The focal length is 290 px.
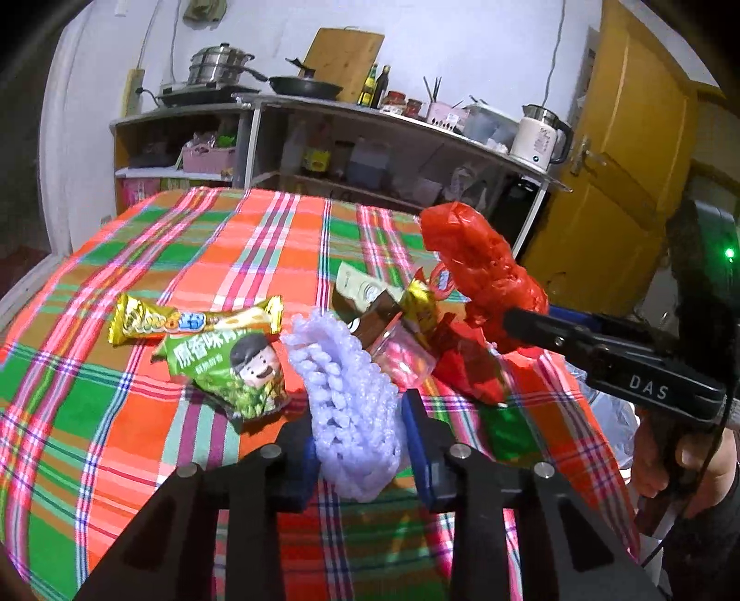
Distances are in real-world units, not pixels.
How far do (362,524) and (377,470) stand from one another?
5.5cm

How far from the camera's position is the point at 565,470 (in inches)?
6.20

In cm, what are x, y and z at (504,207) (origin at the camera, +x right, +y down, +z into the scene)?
(63.7, -53.4, 113.2)

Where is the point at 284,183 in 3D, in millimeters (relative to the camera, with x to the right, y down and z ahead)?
(-383, -642, 1161)

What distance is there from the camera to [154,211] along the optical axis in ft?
1.038

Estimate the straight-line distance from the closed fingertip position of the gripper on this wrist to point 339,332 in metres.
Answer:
0.038

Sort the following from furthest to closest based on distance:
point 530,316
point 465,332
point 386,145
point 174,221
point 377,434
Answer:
point 386,145
point 174,221
point 465,332
point 530,316
point 377,434

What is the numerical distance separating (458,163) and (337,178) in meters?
0.524

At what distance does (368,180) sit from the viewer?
3.594ft

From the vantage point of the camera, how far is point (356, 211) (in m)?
0.440

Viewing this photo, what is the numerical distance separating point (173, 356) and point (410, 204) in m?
1.156

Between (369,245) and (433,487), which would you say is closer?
(433,487)

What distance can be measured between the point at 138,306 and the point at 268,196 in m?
0.320

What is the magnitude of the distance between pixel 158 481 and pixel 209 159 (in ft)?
3.404

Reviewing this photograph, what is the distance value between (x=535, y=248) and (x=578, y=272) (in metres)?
0.298

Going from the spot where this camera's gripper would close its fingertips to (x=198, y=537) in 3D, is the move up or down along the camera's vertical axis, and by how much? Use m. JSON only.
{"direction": "down", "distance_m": 0.017}

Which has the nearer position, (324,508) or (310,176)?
(324,508)

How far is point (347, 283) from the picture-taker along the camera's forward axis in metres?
0.234

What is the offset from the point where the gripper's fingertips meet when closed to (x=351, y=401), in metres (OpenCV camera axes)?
(-0.005, -0.007, -0.033)

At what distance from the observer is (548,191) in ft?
2.999

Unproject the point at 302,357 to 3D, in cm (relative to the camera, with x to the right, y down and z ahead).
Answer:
(-2.5, 1.4, 10.9)

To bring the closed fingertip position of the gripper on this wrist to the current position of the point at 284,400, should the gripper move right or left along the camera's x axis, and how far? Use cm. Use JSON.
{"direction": "left", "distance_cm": 4.5}

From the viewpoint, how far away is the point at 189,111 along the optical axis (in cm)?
63.6

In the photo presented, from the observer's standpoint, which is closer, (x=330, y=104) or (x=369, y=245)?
(x=369, y=245)

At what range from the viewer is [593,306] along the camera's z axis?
1150 millimetres

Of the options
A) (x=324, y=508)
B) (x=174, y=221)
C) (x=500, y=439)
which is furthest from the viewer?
(x=174, y=221)

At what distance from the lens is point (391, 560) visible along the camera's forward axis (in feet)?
0.331
